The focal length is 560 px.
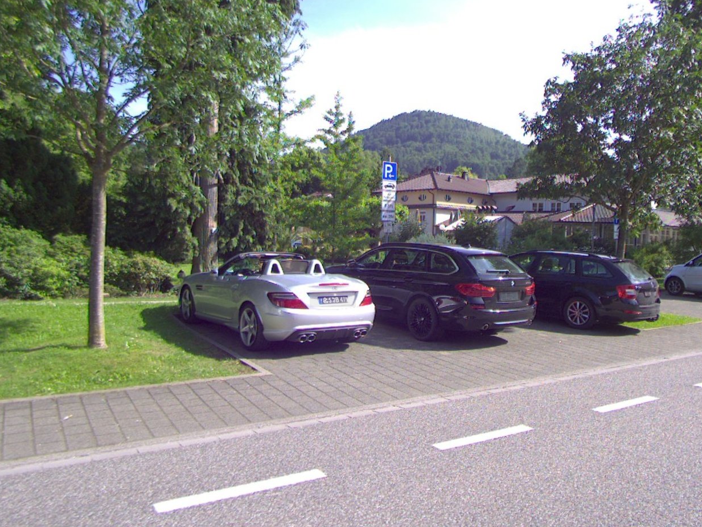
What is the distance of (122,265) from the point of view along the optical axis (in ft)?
54.4

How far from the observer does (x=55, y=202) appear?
19.9m

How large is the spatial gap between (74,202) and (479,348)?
18394mm

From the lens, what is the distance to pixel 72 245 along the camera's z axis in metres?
18.1

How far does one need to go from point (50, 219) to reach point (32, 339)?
46.4ft

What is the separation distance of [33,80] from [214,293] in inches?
154

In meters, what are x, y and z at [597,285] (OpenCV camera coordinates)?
(4.64, 0.40, 10.43)

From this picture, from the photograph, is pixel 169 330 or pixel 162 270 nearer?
pixel 169 330

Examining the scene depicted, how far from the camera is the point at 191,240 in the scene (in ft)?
62.8

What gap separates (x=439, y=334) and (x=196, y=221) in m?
13.0

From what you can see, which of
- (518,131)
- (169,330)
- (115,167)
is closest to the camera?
(115,167)

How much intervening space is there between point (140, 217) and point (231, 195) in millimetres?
3181

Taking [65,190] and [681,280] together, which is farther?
[65,190]

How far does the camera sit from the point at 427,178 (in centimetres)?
7597

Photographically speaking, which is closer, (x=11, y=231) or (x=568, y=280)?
(x=568, y=280)

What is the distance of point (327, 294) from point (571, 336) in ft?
15.1

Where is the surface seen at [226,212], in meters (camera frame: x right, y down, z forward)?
(-4.60, -1.83, 20.86)

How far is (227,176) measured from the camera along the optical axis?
2044cm

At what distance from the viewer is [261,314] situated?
7.24 metres

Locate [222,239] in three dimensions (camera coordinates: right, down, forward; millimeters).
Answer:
(-4618, -827, 20313)

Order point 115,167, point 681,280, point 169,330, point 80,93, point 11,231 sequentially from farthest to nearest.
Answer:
point 681,280
point 11,231
point 169,330
point 115,167
point 80,93

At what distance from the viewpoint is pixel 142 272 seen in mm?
16555

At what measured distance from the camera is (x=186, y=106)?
7309 mm
